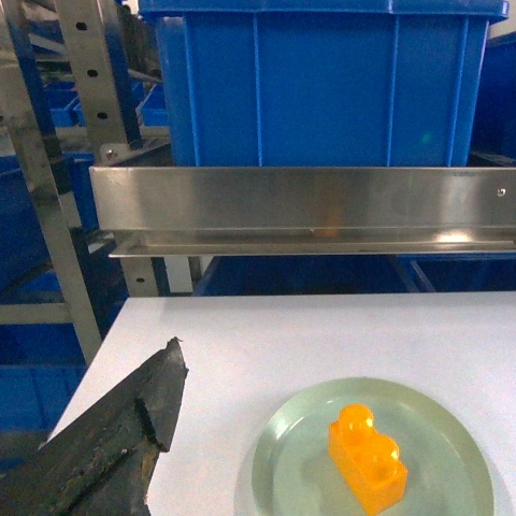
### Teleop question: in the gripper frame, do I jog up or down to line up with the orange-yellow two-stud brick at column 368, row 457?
Down.

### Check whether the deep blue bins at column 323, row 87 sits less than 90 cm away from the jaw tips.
Yes.

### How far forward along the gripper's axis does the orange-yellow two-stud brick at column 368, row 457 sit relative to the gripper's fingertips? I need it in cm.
11.7 cm.

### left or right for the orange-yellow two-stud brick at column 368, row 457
Right.

